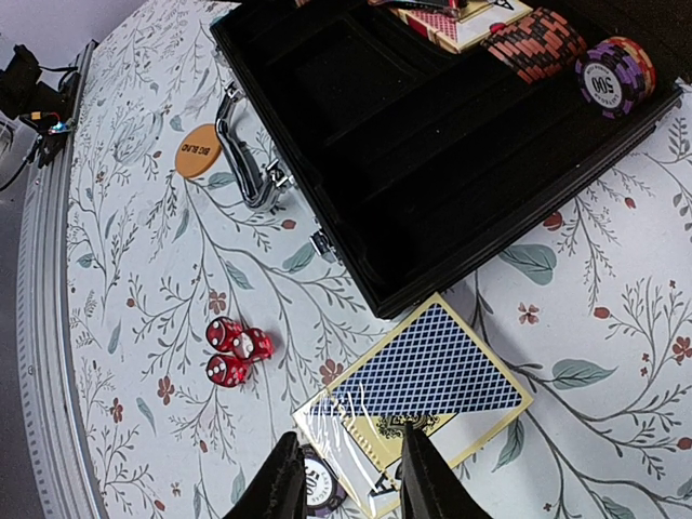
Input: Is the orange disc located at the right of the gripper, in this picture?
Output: no
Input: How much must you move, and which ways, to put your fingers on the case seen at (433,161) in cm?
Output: The fingertips need to go 4.1 centimeters right, 5.6 centimeters up and 11.4 centimeters forward.
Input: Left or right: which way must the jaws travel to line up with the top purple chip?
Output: I'd say right.
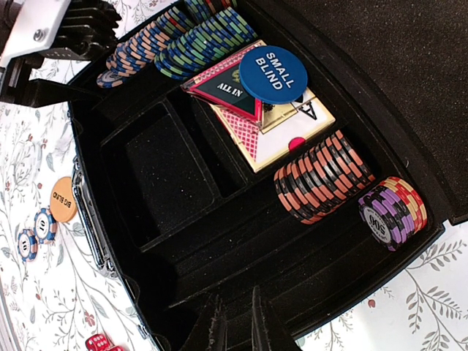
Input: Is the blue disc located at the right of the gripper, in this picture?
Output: yes
